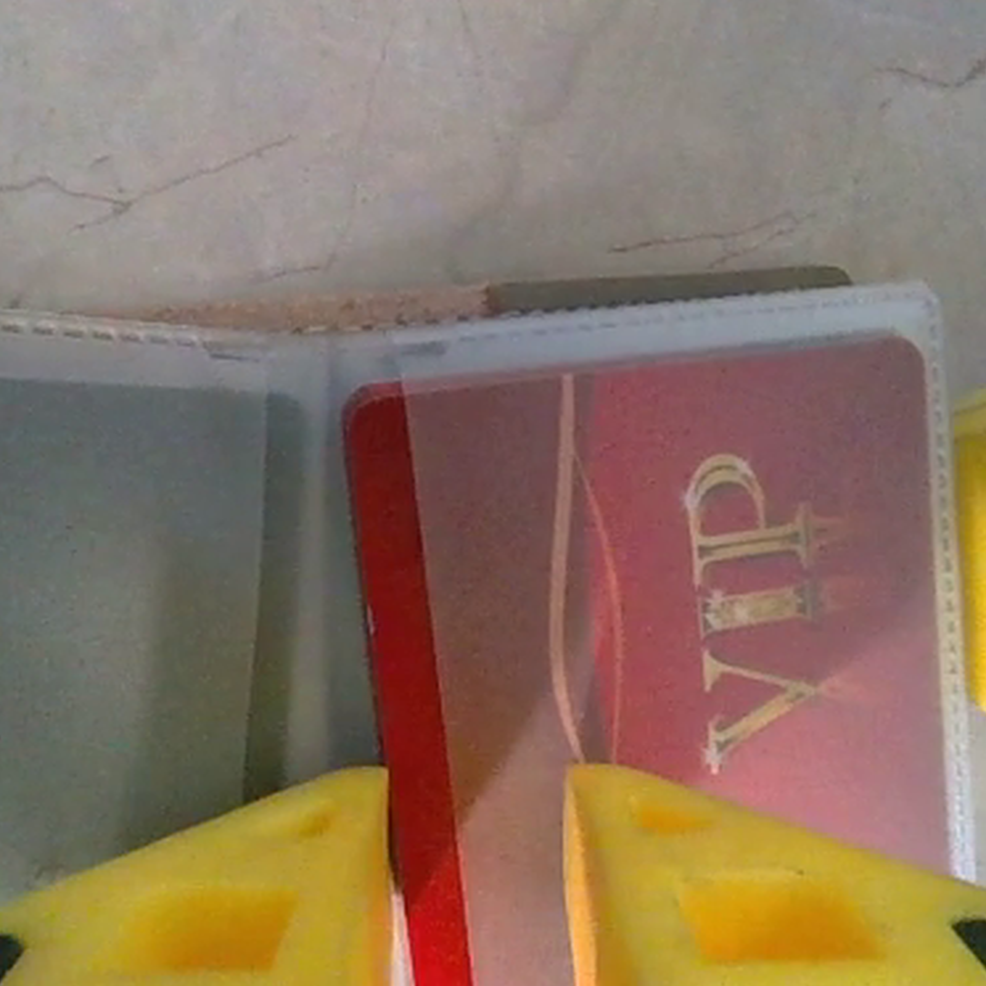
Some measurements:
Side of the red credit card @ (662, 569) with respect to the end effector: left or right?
right
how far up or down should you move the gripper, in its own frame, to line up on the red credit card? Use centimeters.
1.8 up
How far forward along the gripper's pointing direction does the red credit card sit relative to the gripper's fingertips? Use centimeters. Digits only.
1.3
